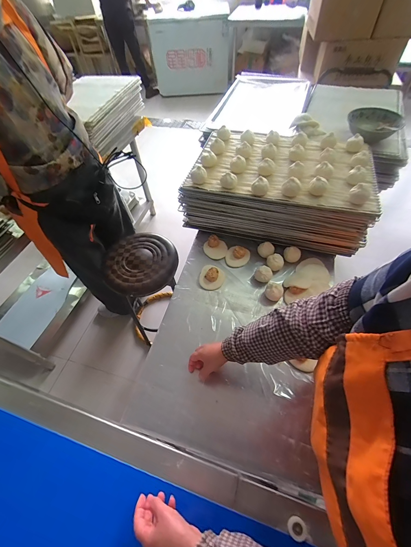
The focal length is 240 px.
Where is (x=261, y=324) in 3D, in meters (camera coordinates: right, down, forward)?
(0.110, 0.102, 0.486)

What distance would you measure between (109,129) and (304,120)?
0.983 meters

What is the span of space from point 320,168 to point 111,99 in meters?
1.188

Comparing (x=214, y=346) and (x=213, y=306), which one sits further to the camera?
(x=213, y=306)

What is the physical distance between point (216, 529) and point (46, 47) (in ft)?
4.010

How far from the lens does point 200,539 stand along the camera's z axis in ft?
1.158

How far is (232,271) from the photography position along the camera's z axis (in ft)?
2.693

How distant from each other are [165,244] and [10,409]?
738mm

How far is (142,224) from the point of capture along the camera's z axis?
1995 mm

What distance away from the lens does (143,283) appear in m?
0.959

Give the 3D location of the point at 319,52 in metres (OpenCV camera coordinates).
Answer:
(0.859, -1.673, 1.845)

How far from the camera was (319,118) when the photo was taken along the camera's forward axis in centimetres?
138.4

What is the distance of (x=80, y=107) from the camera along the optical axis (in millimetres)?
1400

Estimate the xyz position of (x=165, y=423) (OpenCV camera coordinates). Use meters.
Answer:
(-0.094, 0.353, 0.575)

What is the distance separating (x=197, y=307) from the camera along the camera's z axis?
739 mm

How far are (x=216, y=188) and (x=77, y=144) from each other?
0.466 m

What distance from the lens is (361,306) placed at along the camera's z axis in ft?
0.940

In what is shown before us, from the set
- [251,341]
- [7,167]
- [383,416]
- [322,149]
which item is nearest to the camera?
[383,416]

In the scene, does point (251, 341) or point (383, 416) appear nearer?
point (383, 416)

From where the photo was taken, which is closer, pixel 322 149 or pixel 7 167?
pixel 7 167

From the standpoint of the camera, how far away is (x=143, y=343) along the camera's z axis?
4.705 feet

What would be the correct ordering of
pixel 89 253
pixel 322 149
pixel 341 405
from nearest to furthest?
pixel 341 405
pixel 322 149
pixel 89 253

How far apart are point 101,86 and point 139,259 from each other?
113.4cm
